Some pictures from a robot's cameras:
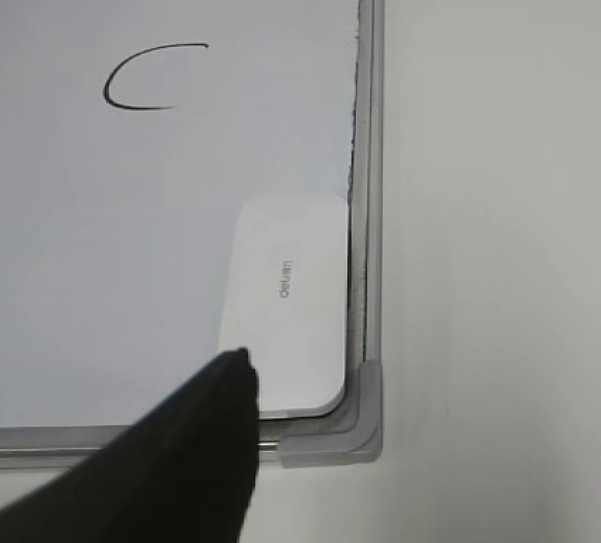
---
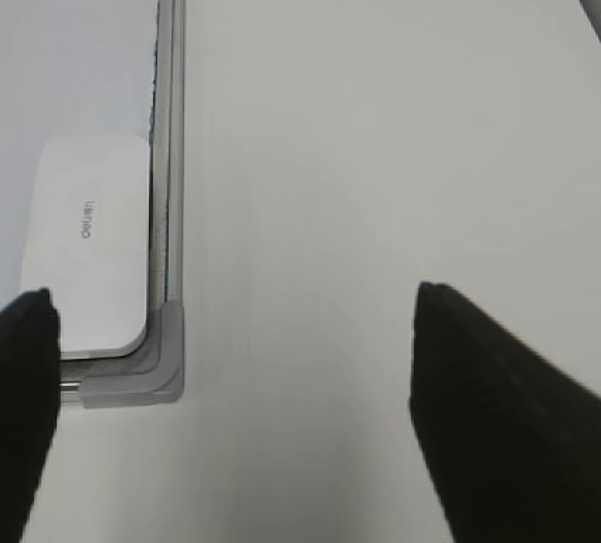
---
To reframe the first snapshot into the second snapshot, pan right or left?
right

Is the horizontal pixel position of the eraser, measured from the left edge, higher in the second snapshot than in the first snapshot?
no

